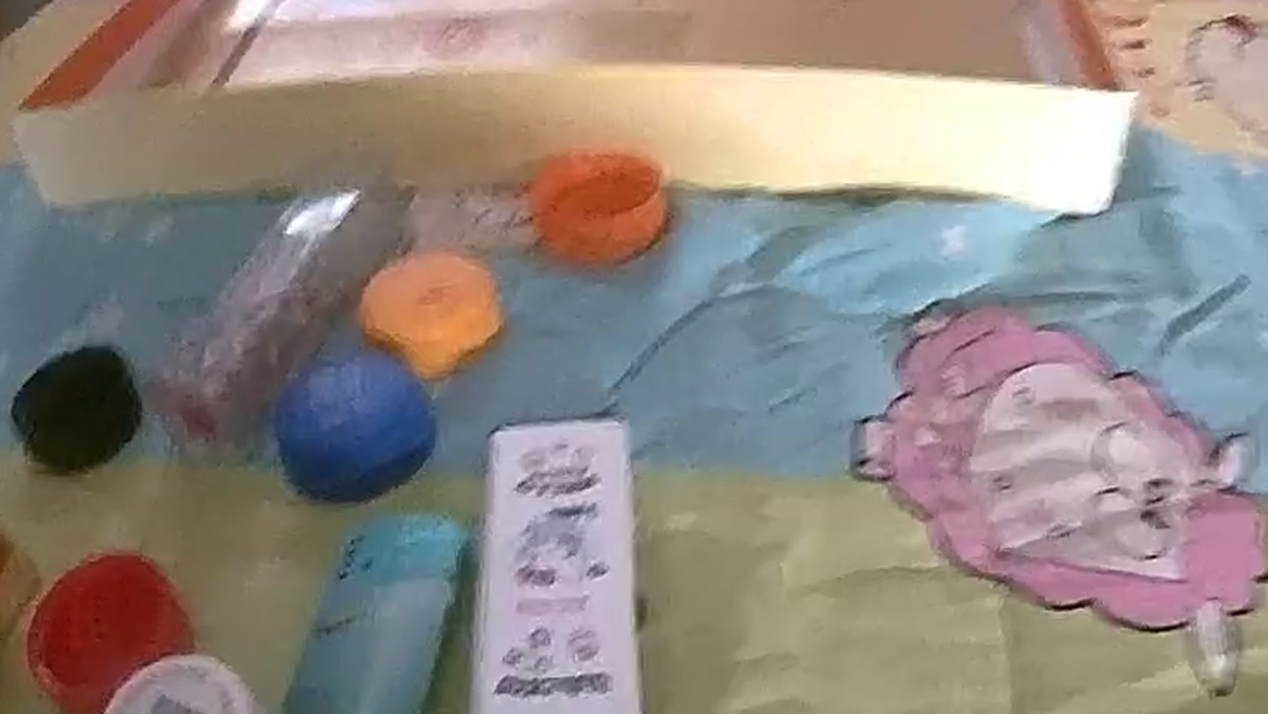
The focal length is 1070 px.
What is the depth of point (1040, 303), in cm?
22.3
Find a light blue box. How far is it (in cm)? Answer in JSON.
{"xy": [356, 683], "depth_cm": 15.2}
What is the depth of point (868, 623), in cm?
17.1
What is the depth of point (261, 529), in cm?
18.4
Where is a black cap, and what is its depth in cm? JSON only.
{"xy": [80, 407], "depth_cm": 19.4}
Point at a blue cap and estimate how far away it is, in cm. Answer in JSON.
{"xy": [356, 424], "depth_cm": 18.3}
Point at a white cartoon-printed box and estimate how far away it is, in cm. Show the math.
Location: (564, 649)
Edge pixels: (474, 648), (638, 640)
Apparent size = √((638 - 474)² + (648 - 640)²) = 164 px
True size ≈ 2.5 cm
Depth = focal length · true size / apparent size = 1070 · 2.5 / 164 = 16.3 cm
